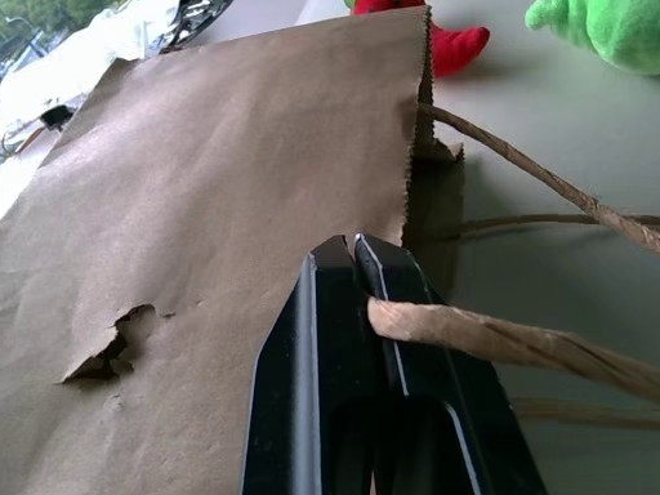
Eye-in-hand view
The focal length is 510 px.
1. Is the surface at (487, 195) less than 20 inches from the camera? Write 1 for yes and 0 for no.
1
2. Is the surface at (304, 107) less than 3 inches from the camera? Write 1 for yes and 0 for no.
0
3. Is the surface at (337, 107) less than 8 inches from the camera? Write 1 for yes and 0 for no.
1
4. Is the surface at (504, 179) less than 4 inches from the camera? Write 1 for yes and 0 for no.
0
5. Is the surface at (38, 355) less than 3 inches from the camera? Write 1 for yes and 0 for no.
0
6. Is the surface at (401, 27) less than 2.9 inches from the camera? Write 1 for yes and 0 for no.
0
